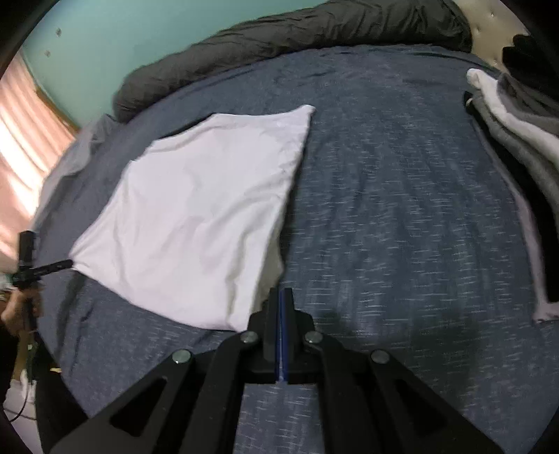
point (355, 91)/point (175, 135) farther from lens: Point (175, 135)
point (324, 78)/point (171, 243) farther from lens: Point (324, 78)
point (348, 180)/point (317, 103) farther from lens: Point (317, 103)
